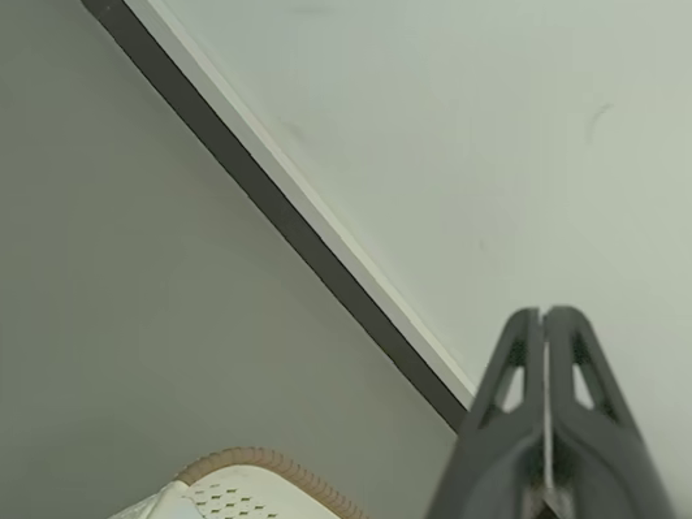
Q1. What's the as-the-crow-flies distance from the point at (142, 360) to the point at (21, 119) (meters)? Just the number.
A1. 0.221

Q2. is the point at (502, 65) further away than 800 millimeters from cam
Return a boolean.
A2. False

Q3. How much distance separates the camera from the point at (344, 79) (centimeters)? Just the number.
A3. 63.0

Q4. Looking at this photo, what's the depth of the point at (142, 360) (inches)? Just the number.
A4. 23.5

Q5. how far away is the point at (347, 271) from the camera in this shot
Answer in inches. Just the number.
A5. 29.6

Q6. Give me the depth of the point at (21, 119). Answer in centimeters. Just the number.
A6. 60.8

